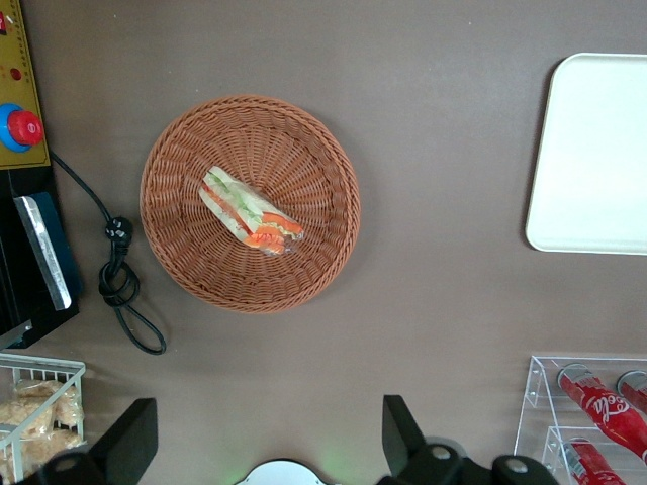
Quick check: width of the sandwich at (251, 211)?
2.4 inches
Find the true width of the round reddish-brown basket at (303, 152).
11.5 inches
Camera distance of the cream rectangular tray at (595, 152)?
21.2 inches
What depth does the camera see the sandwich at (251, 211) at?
19.5 inches
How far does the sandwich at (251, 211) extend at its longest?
5.7 inches
